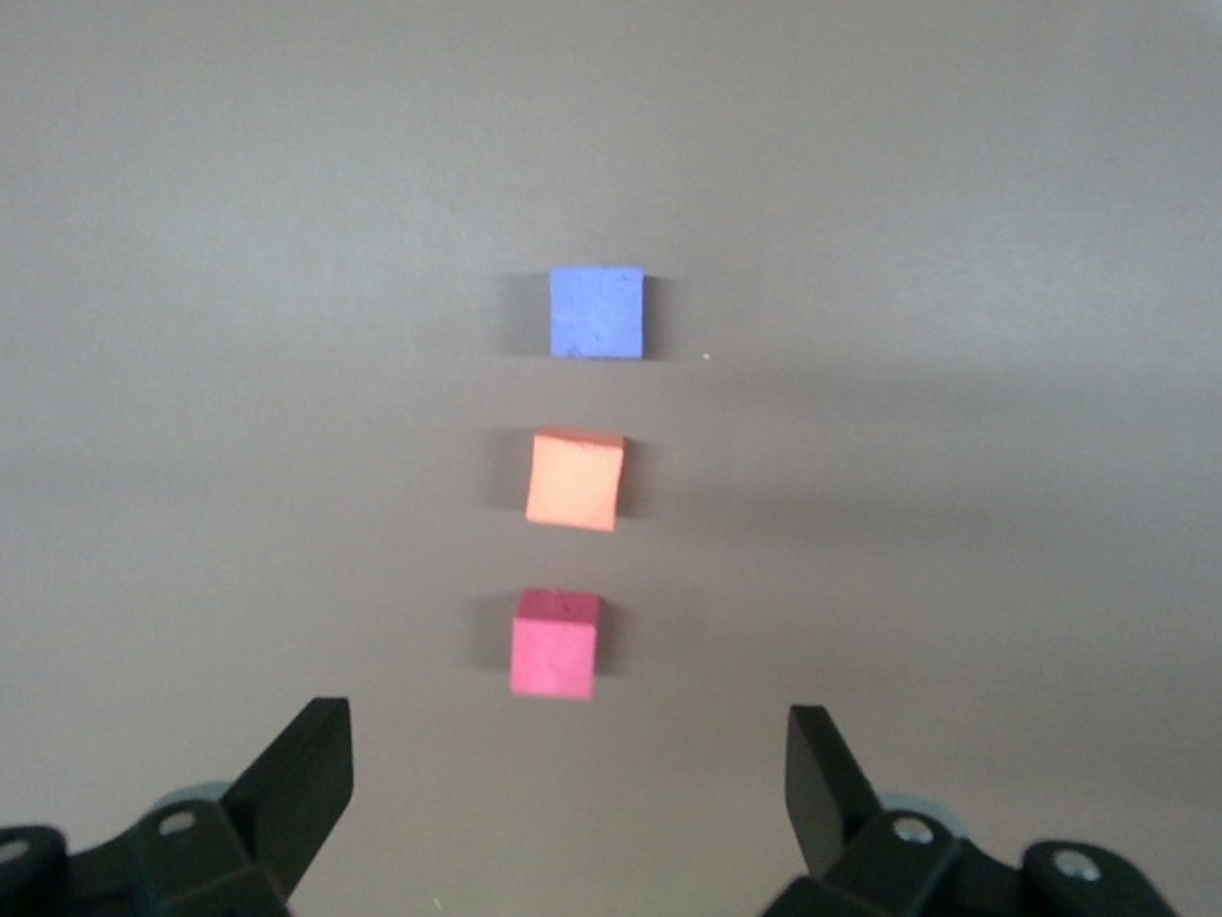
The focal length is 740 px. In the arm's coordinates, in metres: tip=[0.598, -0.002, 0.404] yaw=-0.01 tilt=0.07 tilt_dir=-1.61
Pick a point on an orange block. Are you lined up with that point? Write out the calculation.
Orange block: pixel (579, 463)
Spot straight below the gripper: (603, 474)
Offset right in the picture ~ -0.016 m
Offset up in the picture ~ 0.008 m
Picture right, in the arm's axes = (cos(yaw), sin(yaw)) = (cos(-0.01), sin(-0.01)) = (1.000, -0.010)
Picture up, in the arm's axes = (-sin(yaw), cos(yaw)) = (0.010, 1.000)
Move = offset right * picture right + offset up * picture up = -0.016 * (1.000, -0.010) + 0.008 * (0.010, 1.000) = (-0.016, 0.008) m
Target = tip + move = (0.598, -0.002) + (-0.016, 0.008) = (0.582, 0.006) m
Distance to move = sqrt((-0.016)**2 + 0.008**2) = 0.018 m
Lined up (within 0.02 m)? 0.018 < 0.02, so yes
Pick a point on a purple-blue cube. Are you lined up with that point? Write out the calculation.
Purple-blue cube: pixel (596, 300)
Spot straight below the gripper: (603, 474)
Offset right in the picture ~ -0.002 m
Offset up in the picture ~ 0.117 m
Picture right, in the arm's axes = (cos(yaw), sin(yaw)) = (cos(-0.01), sin(-0.01)) = (1.000, -0.010)
Picture up, in the arm's axes = (-sin(yaw), cos(yaw)) = (0.010, 1.000)
Move = offset right * picture right + offset up * picture up = -0.002 * (1.000, -0.010) + 0.117 * (0.010, 1.000) = (-0.001, 0.117) m
Target = tip + move = (0.598, -0.002) + (-0.001, 0.117) = (0.597, 0.115) m
Distance to move = sqrt((-0.001)**2 + 0.117**2) = 0.117 m
Lined up (within 0.02 m)? 0.117 >= 0.02, so no
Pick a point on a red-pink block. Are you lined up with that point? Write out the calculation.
Red-pink block: pixel (554, 621)
Spot straight below the gripper: (603, 474)
Offset right in the picture ~ -0.038 m
Offset up in the picture ~ -0.111 m
Picture right, in the arm's axes = (cos(yaw), sin(yaw)) = (cos(-0.01), sin(-0.01)) = (1.000, -0.010)
Picture up, in the arm's axes = (-sin(yaw), cos(yaw)) = (0.010, 1.000)
Move = offset right * picture right + offset up * picture up = -0.038 * (1.000, -0.010) + (-0.111) * (0.010, 1.000) = (-0.039, -0.111) m
Target = tip + move = (0.598, -0.002) + (-0.039, -0.111) = (0.559, -0.113) m
Distance to move = sqrt((-0.039)**2 + (-0.111)**2) = 0.118 m
Lined up (within 0.02 m)? 0.118 >= 0.02, so no
